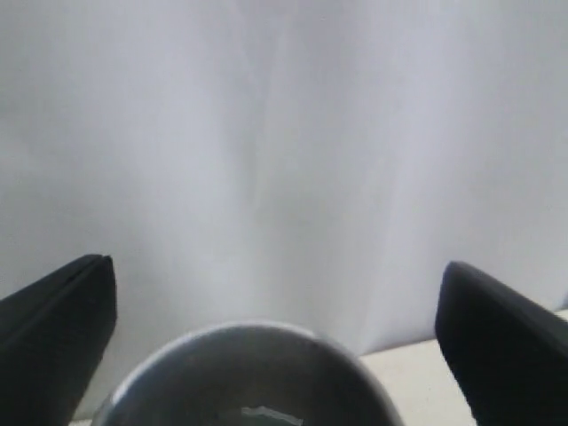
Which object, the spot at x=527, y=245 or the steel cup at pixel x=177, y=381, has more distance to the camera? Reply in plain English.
From the camera's viewpoint, the farther of the spot at x=527, y=245 and the steel cup at pixel x=177, y=381 is the spot at x=527, y=245.
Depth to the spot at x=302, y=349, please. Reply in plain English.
The estimated depth of the spot at x=302, y=349 from the camera is 5.9 inches.
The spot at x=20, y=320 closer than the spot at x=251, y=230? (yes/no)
yes
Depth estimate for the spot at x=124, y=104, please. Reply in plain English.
The distance from the camera to the spot at x=124, y=104 is 7.1 inches.
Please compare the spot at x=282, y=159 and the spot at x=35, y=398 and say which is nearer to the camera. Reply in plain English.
In this photo, of the spot at x=282, y=159 and the spot at x=35, y=398, the one closer to the camera is the spot at x=35, y=398.
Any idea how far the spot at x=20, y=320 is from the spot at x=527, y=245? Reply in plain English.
Measured in 3D, the distance from the spot at x=20, y=320 to the spot at x=527, y=245 is 12.3 inches.
